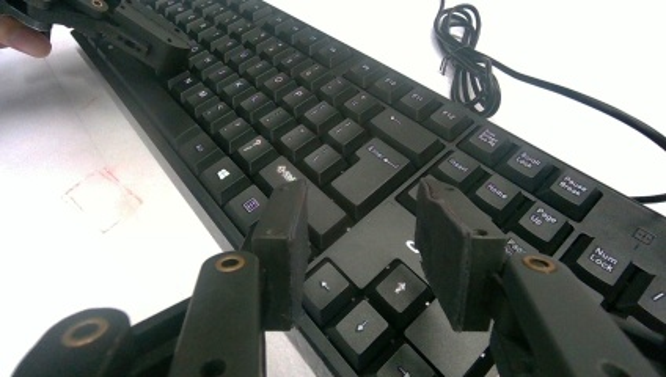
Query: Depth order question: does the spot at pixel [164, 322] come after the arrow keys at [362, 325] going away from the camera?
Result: Nope.
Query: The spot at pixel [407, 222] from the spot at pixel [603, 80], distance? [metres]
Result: 0.170 metres.
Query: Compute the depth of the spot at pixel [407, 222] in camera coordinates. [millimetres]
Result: 137 millimetres.
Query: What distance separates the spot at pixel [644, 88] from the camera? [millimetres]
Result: 199 millimetres.
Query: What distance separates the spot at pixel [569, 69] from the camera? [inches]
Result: 8.4 inches.
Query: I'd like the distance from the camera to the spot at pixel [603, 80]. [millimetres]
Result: 206 millimetres.
